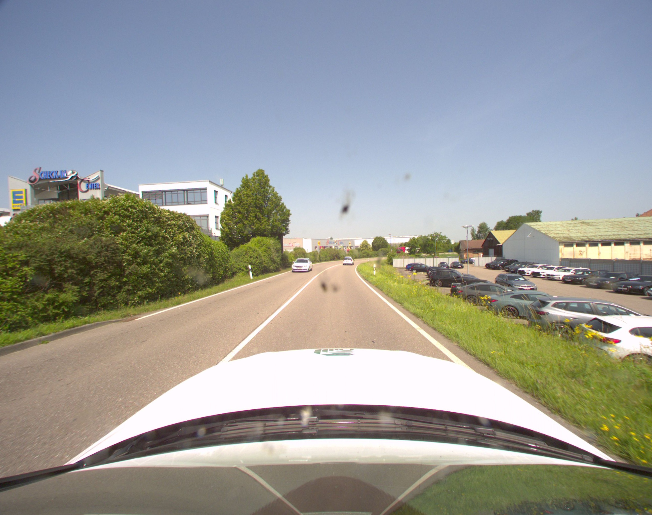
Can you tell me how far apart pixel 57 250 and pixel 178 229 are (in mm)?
4100

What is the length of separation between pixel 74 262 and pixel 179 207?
3775cm

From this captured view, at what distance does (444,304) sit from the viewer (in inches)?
258

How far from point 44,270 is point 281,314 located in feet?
17.6

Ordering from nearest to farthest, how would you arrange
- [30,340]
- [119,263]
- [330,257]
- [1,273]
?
[30,340] → [1,273] → [119,263] → [330,257]

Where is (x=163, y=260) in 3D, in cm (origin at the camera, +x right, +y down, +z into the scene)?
(-587, 17, 858)

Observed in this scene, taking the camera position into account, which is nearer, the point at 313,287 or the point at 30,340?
the point at 30,340

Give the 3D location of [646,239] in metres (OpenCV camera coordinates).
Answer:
(41.54, -2.15, 32.05)

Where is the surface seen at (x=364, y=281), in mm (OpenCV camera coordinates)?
(2218, 1607, 15825)

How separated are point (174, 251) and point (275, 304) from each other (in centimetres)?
440

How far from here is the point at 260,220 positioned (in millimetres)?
23831

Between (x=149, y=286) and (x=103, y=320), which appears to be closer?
(x=103, y=320)

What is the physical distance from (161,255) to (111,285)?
1.90 metres

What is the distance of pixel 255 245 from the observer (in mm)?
22562

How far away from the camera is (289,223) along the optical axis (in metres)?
28.1

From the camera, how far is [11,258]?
16.5ft

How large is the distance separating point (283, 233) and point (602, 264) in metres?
38.3

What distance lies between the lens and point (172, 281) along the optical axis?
30.2 feet

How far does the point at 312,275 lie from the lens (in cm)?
2132

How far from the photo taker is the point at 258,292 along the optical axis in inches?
436

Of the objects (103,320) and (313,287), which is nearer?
(103,320)

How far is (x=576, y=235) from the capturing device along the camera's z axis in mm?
35556

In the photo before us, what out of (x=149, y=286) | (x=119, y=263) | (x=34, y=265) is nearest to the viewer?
(x=34, y=265)
